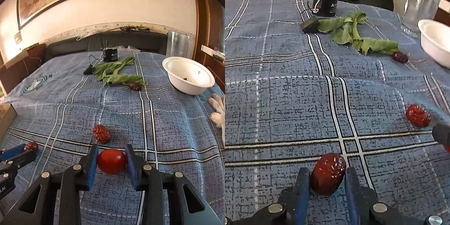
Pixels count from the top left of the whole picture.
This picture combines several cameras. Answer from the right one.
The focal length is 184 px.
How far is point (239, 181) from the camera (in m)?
0.119
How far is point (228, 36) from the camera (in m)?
0.256
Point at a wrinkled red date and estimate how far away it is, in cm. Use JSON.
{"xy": [328, 178], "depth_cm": 11.1}
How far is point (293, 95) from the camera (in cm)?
17.2
